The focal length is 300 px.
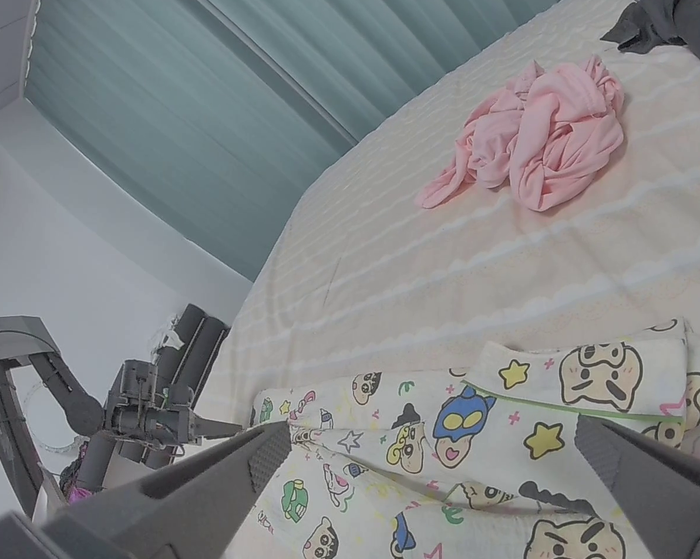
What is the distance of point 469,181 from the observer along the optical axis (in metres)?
0.392

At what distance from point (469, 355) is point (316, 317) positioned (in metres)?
0.343

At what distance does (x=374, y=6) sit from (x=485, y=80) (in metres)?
0.840

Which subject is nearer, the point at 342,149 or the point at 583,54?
the point at 583,54

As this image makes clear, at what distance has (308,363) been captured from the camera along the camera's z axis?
0.474 metres

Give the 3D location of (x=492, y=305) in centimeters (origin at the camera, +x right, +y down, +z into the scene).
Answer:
(12.6, 2.4, 24.8)

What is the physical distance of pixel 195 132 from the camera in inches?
67.10

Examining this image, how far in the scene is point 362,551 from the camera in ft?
0.664

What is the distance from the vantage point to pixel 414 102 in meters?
1.057

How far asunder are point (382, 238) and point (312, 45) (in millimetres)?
1271

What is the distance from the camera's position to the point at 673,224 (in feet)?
0.452

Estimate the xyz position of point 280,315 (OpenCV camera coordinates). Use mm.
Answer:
(-160, 83, 707)

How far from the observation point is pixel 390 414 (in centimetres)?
27.3

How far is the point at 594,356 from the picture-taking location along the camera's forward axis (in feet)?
0.429

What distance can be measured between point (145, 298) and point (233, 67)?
1.708 metres

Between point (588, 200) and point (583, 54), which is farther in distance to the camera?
point (583, 54)

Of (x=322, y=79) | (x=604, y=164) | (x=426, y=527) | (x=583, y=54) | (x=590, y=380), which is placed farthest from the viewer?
(x=322, y=79)

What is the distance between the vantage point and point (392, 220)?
1.744 feet

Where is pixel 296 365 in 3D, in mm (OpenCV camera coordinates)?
(-92, 141, 505)

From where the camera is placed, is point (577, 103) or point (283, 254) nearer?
point (577, 103)

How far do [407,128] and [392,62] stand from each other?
25.05 inches

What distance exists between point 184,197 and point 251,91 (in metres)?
1.015

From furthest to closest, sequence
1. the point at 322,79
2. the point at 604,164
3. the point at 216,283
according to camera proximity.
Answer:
the point at 216,283
the point at 322,79
the point at 604,164
